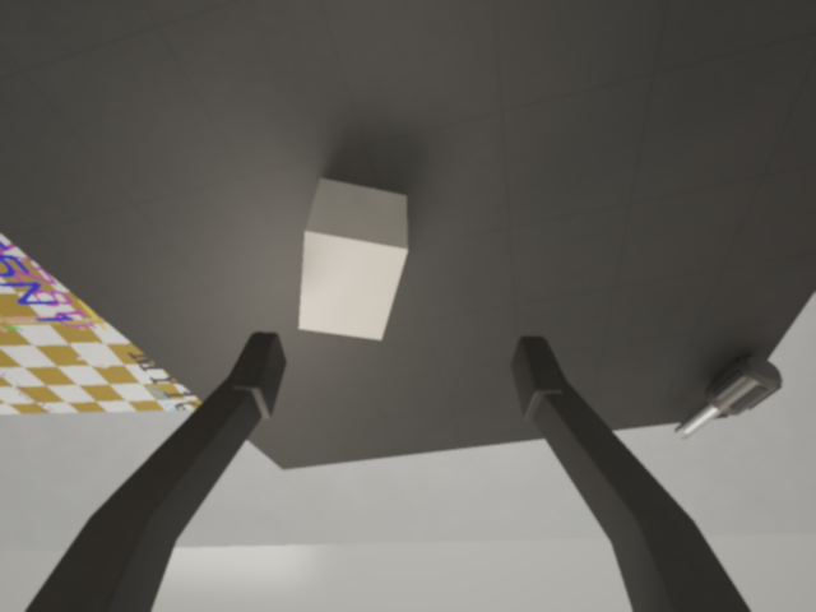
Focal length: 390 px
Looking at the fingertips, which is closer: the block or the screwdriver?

Should be the block.

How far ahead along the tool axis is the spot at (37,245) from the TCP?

5.6 cm along the approach axis.

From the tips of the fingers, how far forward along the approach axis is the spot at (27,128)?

5.4 cm in the pointing direction.

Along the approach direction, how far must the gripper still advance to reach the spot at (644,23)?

5.6 cm along the approach axis.

